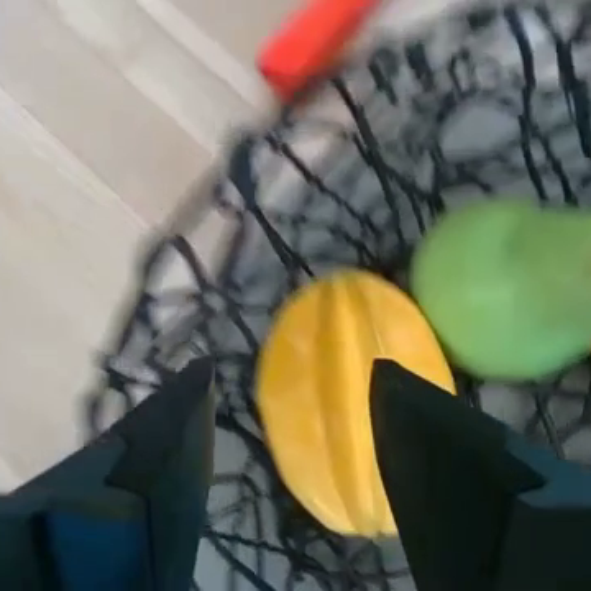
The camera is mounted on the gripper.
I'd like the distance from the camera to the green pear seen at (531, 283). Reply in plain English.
The depth is 0.179 meters.
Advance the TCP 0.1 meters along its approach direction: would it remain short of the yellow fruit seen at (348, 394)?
No
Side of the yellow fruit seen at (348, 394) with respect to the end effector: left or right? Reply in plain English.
Right.
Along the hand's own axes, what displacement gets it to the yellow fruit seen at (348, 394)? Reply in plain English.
Move 0.026 meters right, 0.039 meters down and 0.061 meters forward.
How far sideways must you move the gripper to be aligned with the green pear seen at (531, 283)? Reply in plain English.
0.088 meters right, roughly.
